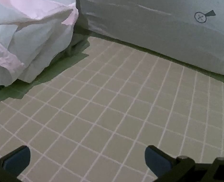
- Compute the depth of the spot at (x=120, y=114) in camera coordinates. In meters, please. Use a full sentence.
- The distance between the lens and the spot at (x=120, y=114) is 0.306 m.
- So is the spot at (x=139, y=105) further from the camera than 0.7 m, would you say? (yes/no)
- No
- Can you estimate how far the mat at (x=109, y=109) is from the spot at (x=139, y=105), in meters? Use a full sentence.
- A string stretched from the spot at (x=139, y=105) to the mat at (x=109, y=109) would measure 0.056 m.
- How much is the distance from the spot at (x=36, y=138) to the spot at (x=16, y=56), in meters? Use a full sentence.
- The spot at (x=16, y=56) lies at a distance from the spot at (x=36, y=138) of about 0.185 m.
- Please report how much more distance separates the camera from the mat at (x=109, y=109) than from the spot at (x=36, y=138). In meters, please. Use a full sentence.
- From the viewpoint, the mat at (x=109, y=109) is farther than the spot at (x=36, y=138) by approximately 0.056 m.
